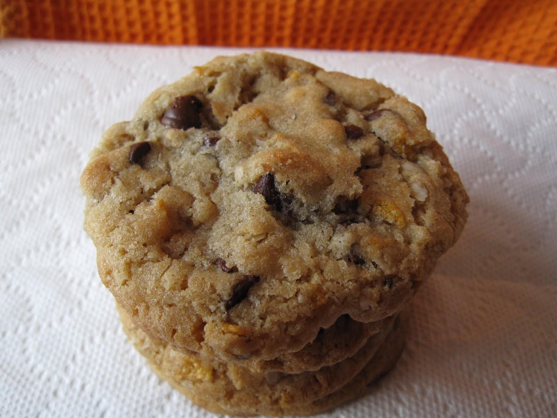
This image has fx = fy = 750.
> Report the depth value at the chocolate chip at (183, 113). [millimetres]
155
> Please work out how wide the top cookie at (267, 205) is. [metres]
0.071
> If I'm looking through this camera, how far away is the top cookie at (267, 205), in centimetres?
13.9
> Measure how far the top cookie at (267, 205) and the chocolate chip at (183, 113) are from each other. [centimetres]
3.1
